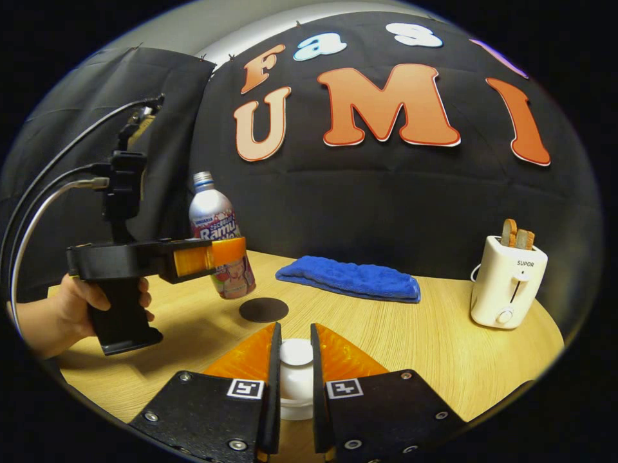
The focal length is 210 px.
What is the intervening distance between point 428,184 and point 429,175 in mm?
23

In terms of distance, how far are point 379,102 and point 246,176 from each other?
516 mm

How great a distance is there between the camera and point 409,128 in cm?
37.6

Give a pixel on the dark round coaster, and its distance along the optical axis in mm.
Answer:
(263, 309), 345 mm

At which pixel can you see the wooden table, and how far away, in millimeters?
(427, 347), 209 millimeters

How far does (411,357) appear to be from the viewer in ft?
0.643

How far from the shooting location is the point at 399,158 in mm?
417

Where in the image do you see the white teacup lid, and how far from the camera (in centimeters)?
(297, 354), 10.3 centimeters

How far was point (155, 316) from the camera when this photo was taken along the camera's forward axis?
272 mm

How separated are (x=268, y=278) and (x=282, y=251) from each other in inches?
7.21

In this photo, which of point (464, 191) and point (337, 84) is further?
point (337, 84)

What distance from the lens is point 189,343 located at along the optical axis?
0.218 m

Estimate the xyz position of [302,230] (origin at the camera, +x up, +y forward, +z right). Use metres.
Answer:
(0.003, 0.608, -0.018)

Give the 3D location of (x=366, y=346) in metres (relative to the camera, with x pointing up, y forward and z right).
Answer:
(-0.181, 0.237, 0.084)

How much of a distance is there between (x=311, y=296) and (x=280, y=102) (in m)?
0.675

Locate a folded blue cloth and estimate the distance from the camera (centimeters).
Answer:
(349,278), 43.4 centimeters

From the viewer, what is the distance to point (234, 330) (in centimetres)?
27.3

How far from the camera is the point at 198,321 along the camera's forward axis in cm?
28.3

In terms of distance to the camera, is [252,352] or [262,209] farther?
[262,209]

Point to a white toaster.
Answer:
(507,282)

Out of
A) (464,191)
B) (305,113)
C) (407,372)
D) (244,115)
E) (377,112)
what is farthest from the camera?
(244,115)

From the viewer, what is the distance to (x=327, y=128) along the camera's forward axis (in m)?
0.498
